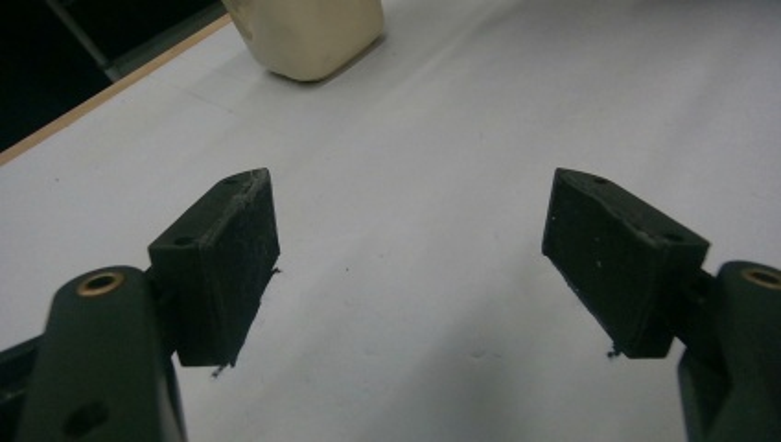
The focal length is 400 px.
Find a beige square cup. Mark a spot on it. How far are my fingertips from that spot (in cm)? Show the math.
Where the fingertips would meet: at (408, 204), depth ≈ 10.8 cm
Beige square cup: at (304, 35), depth ≈ 23.9 cm
Ahead = object depth - fingertip depth = 23.9 - 10.8 = 13.1 cm
Right of the fingertips ≈ -5.6 cm
Down from the fingertips ≈ -10.7 cm
Straight-line distance = √(ahead² + right² + down²) = √(13.1² + (-5.6)² + (-10.7)²) = 17.8 cm
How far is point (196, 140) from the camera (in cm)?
26.2
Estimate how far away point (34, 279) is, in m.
0.21
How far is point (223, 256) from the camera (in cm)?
7.9
